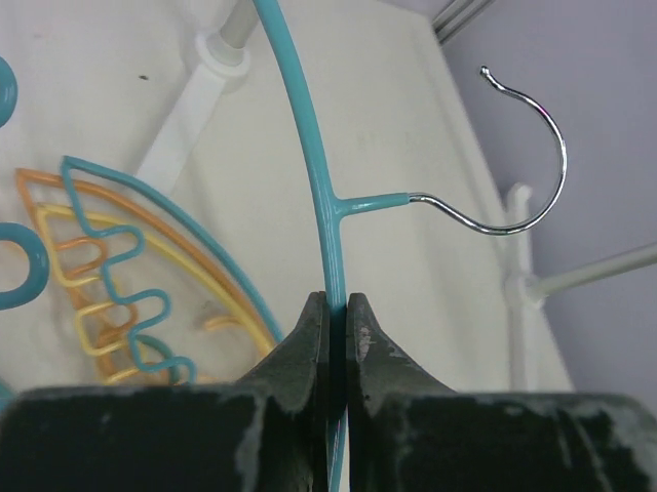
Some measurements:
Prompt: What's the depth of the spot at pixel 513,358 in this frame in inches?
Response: 22.5 in.

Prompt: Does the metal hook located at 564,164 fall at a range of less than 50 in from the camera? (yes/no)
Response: Yes.

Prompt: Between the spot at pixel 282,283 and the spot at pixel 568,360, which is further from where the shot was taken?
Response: The spot at pixel 568,360.

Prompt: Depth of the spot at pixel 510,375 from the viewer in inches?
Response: 22.1 in.

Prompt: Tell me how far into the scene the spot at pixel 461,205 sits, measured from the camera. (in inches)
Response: 24.3 in.

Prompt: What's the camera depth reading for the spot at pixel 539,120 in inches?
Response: 26.5 in.

